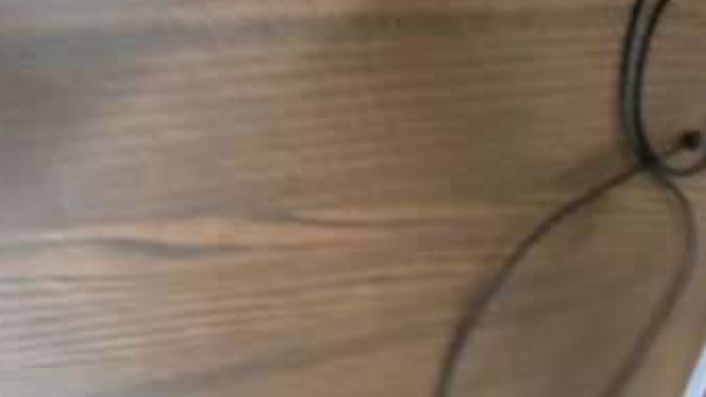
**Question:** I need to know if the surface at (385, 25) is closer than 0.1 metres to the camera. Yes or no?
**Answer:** No.

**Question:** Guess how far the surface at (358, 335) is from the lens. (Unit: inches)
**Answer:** Depth: 14 inches.

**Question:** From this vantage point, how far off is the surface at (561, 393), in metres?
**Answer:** I'd say 0.49 metres.

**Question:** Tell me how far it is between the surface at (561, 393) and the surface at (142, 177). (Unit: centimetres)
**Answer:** About 37 centimetres, straight-line.

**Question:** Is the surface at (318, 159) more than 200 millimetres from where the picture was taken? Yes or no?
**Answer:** Yes.

